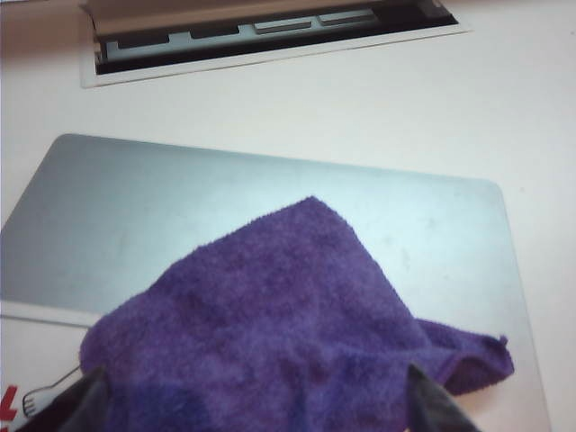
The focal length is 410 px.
> What's the depth to point x=176, y=217, in cm?
27.0 cm
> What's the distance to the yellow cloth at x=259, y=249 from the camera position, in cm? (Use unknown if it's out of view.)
unknown
> Depth reading at point x=374, y=41, in cm?
43.6 cm
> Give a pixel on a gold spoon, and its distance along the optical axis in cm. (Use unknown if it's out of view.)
unknown
> what is the distance from camera to point x=364, y=182 minus the distance to the rag at x=288, y=333
[cm]
(Use unknown if it's out of view.)
11.5 cm
